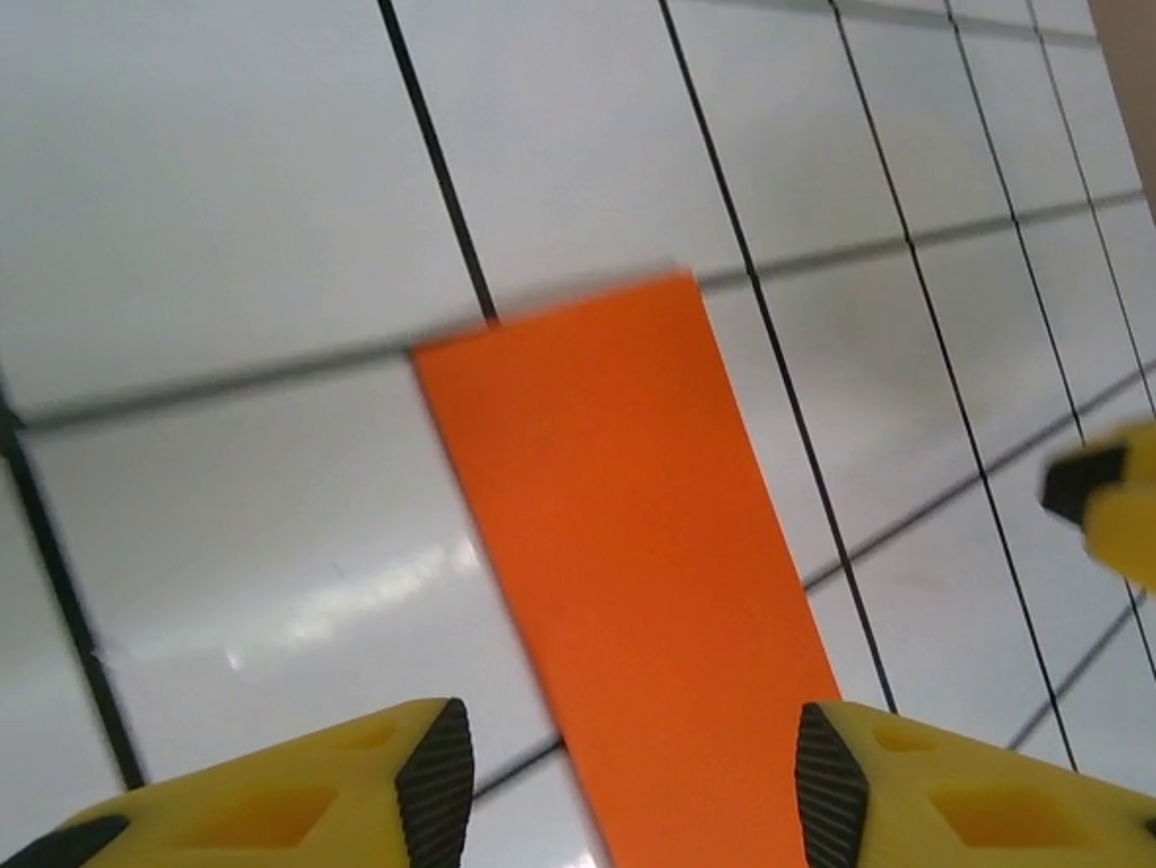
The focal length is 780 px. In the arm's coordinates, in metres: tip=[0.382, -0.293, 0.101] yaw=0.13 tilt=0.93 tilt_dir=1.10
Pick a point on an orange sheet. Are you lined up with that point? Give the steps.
Orange sheet: pixel (590, 418)
Spot straight below the gripper: (380, 701)
Gap right in the image ≈ 0.050 m
Gap up in the image ≈ 0.070 m
Image right, in the arm's axes = (cos(yaw), sin(yaw)) = (cos(0.13), sin(0.13)) = (0.992, 0.130)
Image up, in the arm's axes = (-sin(yaw), cos(yaw)) = (-0.130, 0.992)
Move = gap right × image right + gap up × image up = 0.050 × (0.992, 0.130) + 0.070 × (-0.130, 0.992) = (0.041, 0.076) m
Goal = tip + move = (0.382, -0.293) + (0.041, 0.076) = (0.423, -0.217) m
Length of the move = √(0.041² + 0.076²) = 0.086 m
Lined up (within 0.02 m)? 0.086 ≥ 0.02, so no
